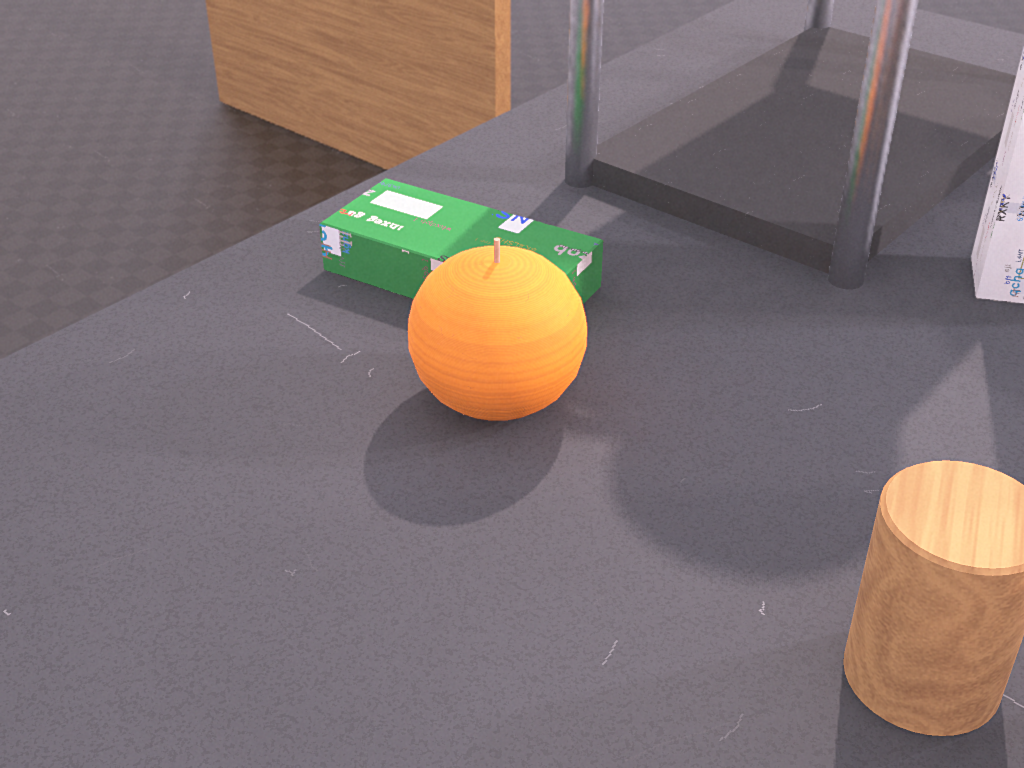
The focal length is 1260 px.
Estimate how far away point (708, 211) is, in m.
0.663
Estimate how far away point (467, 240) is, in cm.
60.2
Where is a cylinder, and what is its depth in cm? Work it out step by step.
Pixel: (940, 598)
Endpoints: (913, 731), (975, 464)
Span in the image = sqrt((975 - 913)**2 + (731 - 464)**2) = 274 px
True span ~ 8.7 cm
Depth = focal length * true span / span in the image = 1260 * 8.7 / 274 = 40.0 cm
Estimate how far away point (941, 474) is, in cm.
39.1
